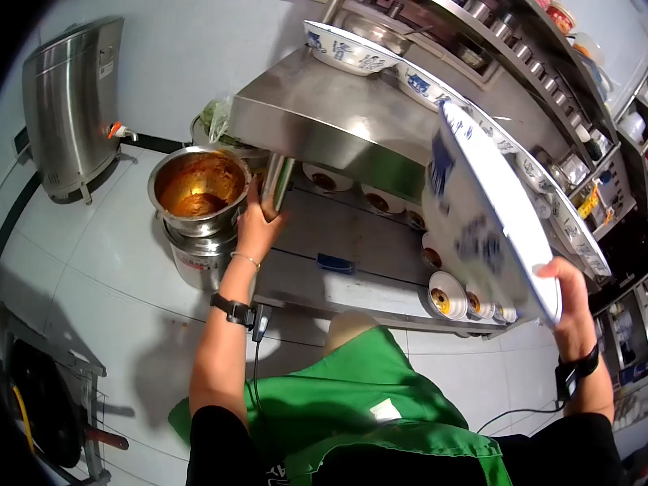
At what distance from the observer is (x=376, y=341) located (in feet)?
1.676

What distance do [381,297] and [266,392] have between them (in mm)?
578

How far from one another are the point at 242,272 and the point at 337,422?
343 millimetres

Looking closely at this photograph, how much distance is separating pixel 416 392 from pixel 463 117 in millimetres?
511

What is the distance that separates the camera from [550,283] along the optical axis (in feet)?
0.677

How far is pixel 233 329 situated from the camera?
0.370m

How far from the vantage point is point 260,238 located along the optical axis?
0.428m

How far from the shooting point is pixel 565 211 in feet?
1.372

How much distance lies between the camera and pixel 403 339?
3.380 ft

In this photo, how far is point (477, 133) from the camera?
10.07 inches

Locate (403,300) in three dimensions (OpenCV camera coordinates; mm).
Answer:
(305, 226, 917)

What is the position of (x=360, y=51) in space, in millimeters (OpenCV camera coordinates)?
(66, -418, 420)

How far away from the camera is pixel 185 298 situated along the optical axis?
0.803m

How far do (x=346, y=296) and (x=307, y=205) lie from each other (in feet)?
1.288

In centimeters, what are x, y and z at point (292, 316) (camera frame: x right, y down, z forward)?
(-12.7, 28.4, 93.7)

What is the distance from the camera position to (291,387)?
42.6 cm
